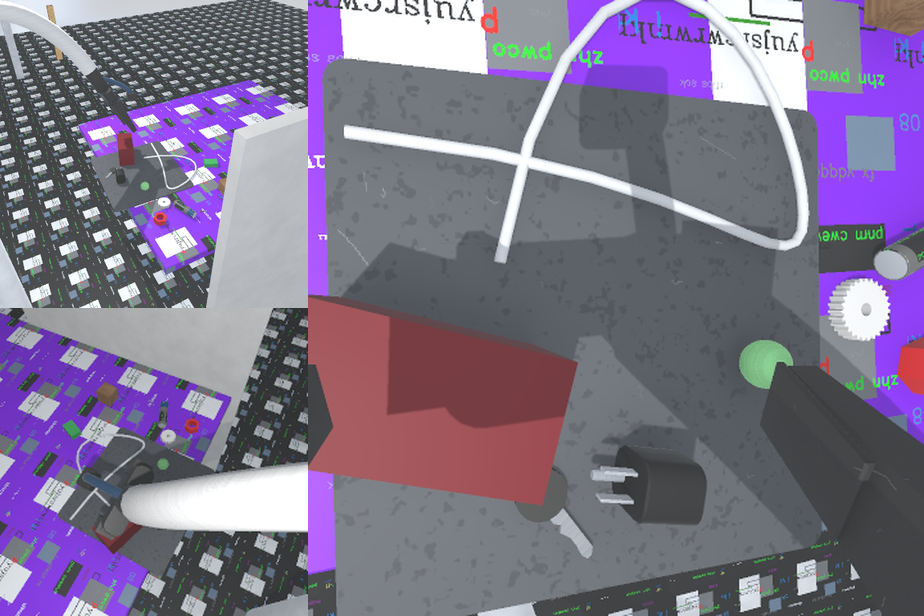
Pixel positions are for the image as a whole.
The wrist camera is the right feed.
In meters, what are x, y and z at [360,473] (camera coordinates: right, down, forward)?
(-0.079, 0.051, 0.121)

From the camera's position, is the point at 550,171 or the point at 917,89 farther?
the point at 917,89

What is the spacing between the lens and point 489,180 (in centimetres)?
20.2

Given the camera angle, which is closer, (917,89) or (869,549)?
(869,549)

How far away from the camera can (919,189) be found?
320 mm

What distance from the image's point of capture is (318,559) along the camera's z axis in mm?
175

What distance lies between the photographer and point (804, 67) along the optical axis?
28.1cm

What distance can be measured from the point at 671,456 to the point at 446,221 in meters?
0.158

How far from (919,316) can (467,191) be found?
0.298 meters

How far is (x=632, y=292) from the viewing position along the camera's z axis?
233mm

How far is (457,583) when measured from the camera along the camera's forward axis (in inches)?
7.77

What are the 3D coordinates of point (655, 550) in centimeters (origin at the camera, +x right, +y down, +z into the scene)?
(1.8, 13.1, 24.0)

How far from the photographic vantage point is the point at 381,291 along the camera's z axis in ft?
0.598

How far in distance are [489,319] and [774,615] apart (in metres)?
1.473

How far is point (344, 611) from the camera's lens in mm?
177

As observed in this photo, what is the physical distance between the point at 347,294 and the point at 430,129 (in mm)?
85
